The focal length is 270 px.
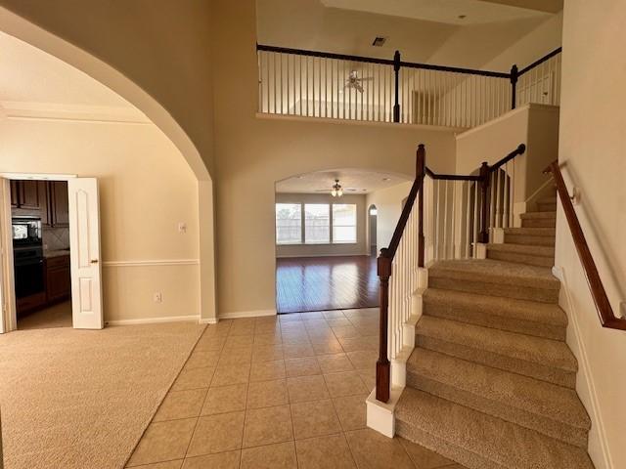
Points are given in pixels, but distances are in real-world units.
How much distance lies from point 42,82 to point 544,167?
244 inches

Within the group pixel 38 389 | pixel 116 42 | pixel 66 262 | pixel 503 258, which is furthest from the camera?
pixel 66 262

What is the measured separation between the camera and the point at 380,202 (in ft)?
33.1

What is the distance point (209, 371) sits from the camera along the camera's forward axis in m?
2.70

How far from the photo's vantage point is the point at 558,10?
4473mm

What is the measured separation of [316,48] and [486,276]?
18.3ft

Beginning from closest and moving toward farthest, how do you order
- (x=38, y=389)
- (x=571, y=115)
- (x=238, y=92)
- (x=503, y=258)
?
(x=571, y=115), (x=38, y=389), (x=503, y=258), (x=238, y=92)

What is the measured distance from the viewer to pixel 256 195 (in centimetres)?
421

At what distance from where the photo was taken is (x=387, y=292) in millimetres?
1882

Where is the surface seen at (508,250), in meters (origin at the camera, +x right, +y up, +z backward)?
(2.27, -0.19, -3.13)

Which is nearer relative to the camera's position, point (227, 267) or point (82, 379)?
point (82, 379)

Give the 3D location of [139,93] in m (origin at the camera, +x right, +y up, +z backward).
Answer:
(-1.17, 0.95, -1.81)

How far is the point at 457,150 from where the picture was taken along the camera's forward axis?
477 cm

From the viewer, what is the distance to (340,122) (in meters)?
4.36

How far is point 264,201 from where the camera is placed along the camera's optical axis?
4.23 meters

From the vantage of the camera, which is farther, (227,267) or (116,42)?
(227,267)

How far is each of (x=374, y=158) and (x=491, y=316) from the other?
3.05m

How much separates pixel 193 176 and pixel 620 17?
4338 millimetres

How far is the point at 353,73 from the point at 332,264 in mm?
5764

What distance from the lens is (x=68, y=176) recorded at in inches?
147

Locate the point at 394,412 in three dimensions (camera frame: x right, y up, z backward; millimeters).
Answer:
(557, -1218, -1837)

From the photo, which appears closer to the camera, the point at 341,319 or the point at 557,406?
the point at 557,406

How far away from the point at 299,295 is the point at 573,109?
4644mm
